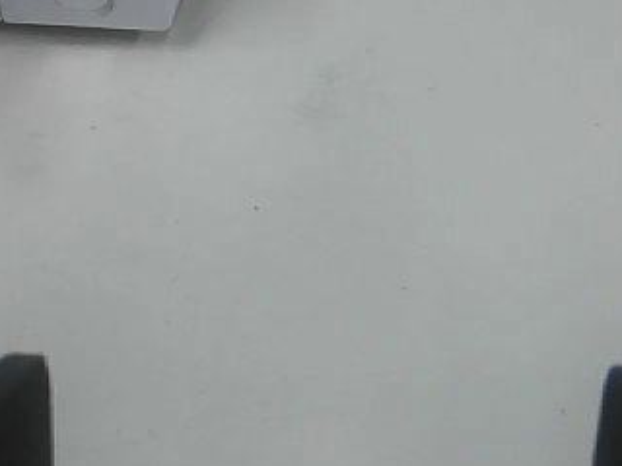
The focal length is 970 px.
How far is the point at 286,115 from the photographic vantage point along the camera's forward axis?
50.5cm

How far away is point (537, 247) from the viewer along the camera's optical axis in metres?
0.450

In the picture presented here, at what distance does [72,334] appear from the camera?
0.424m

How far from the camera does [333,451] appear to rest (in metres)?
0.388

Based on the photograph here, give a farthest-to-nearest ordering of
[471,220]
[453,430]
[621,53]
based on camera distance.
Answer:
[621,53], [471,220], [453,430]

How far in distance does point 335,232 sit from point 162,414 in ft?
0.385

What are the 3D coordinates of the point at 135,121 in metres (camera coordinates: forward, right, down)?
(0.504, -0.091, -0.058)

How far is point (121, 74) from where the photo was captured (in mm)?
526

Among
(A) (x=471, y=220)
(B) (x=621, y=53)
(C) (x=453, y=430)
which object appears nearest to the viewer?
(C) (x=453, y=430)

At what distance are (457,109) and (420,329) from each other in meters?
0.139

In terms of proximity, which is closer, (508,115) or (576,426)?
(576,426)

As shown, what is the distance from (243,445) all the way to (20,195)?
17.4cm

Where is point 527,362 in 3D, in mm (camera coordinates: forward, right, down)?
(412, 92, 54)

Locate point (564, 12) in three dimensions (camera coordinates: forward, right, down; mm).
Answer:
(557, 148, -129)

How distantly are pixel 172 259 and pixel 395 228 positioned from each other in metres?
0.105

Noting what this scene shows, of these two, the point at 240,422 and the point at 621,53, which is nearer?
the point at 240,422

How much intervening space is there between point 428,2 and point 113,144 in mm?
204

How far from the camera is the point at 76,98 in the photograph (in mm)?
515

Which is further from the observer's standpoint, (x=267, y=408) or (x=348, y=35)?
(x=348, y=35)

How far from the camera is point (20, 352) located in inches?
16.50

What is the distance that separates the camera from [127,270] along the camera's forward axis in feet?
1.458

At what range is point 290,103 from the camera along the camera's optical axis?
511 mm

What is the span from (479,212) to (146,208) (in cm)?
15.9
